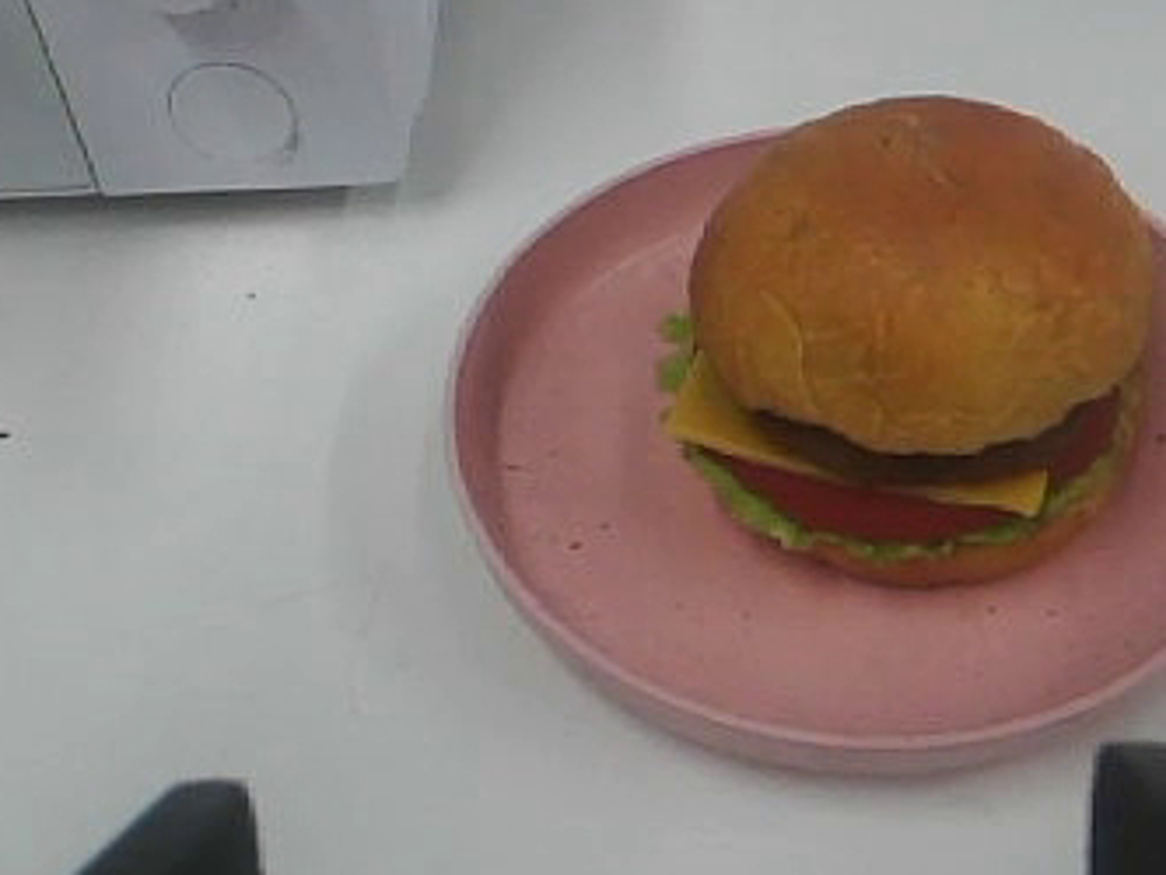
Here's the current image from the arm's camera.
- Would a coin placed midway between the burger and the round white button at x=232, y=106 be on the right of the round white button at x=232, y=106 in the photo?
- Yes.
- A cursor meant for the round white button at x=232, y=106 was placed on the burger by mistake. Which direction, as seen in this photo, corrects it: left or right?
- Left.
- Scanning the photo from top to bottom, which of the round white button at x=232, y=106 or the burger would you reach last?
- The burger.
